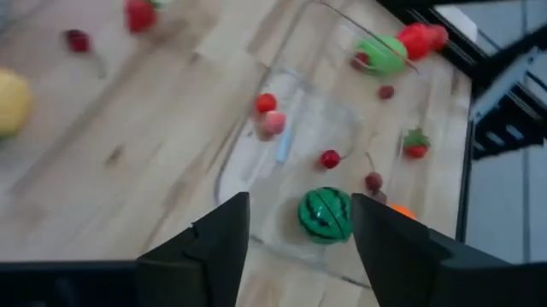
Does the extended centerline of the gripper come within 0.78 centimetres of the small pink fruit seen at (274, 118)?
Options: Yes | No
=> No
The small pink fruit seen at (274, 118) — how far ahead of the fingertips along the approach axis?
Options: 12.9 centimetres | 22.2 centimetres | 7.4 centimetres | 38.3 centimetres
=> 22.2 centimetres
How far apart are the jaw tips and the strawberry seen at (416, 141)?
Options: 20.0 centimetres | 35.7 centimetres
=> 35.7 centimetres
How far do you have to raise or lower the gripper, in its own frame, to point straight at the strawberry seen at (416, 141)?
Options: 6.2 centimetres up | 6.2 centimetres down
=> 6.2 centimetres down
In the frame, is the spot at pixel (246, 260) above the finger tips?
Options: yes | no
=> no
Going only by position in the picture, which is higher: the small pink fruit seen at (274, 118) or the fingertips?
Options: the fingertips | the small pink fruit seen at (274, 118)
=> the small pink fruit seen at (274, 118)
